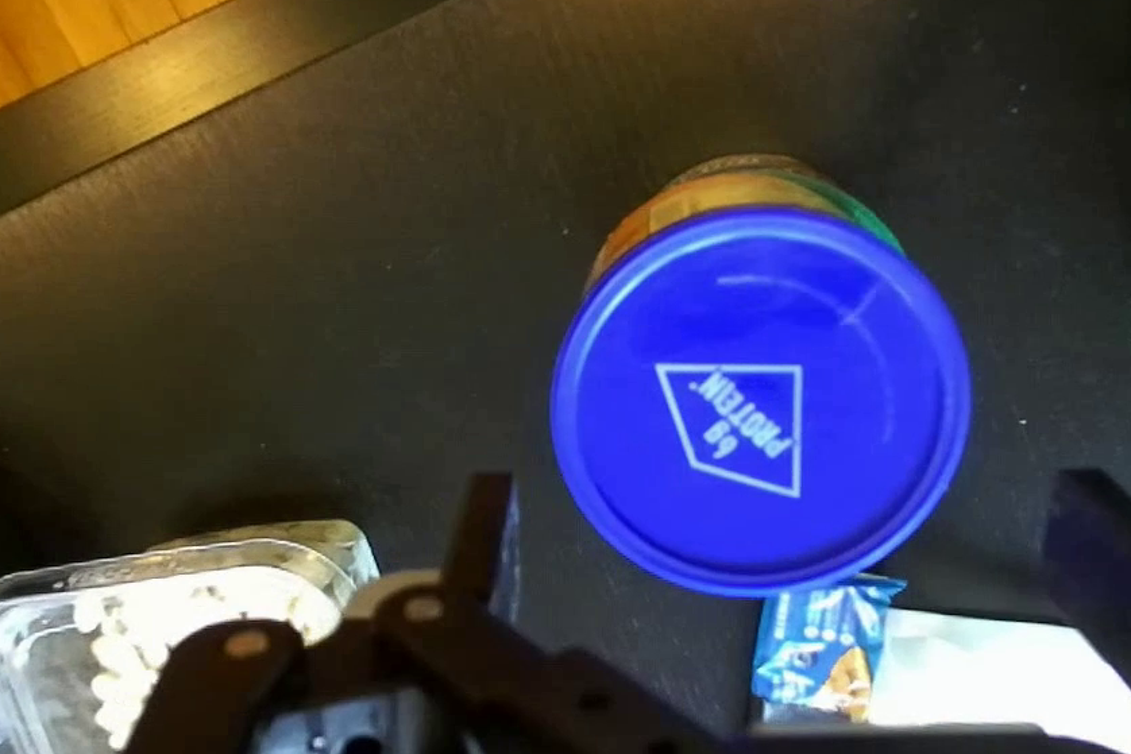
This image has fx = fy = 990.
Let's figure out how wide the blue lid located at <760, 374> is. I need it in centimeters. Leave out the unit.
8.7
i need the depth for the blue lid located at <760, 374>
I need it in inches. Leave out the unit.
8.3
